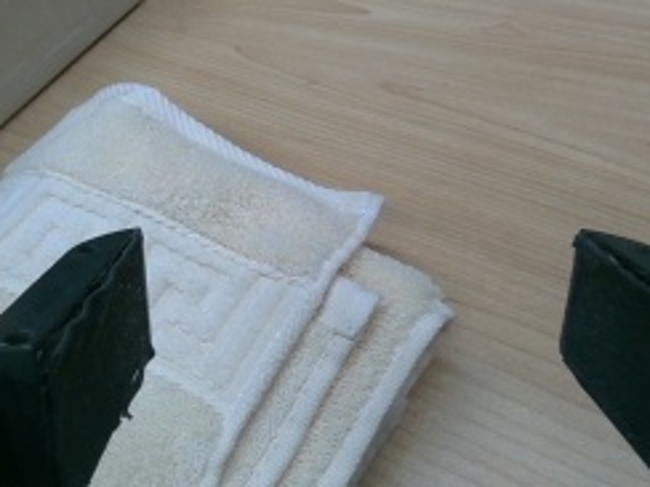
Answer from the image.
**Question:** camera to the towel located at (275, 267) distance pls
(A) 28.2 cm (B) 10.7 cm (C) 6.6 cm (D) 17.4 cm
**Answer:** (D)

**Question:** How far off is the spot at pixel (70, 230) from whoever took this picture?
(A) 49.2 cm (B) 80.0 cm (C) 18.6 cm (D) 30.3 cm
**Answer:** (C)

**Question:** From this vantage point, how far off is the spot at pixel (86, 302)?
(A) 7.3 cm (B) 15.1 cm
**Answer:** (A)

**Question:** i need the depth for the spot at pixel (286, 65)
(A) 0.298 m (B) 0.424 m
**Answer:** (A)

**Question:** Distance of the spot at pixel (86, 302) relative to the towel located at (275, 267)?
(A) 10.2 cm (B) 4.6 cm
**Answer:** (A)

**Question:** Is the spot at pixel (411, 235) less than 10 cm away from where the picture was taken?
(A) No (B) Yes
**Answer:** (A)

